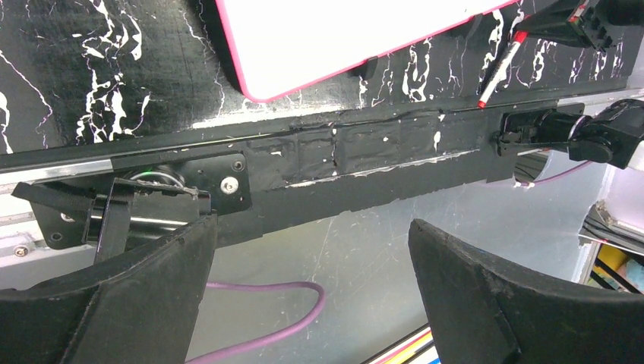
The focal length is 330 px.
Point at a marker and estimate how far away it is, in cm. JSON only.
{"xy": [519, 37], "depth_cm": 45.3}
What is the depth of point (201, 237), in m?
0.13
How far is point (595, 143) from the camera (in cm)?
43.9
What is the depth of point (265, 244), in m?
0.41
